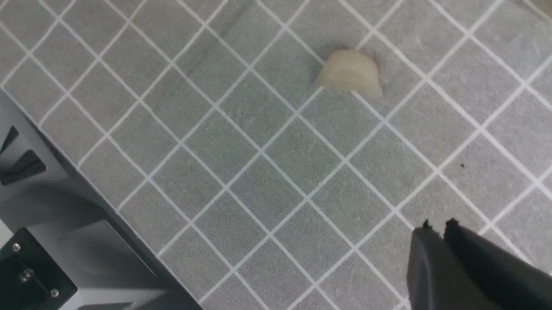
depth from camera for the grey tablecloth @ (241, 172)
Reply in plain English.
Estimated at 29.2 cm.
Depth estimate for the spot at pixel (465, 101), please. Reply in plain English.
It's roughly 26.8 cm from the lens.
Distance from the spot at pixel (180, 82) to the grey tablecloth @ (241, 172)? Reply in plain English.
I get 8.4 cm.
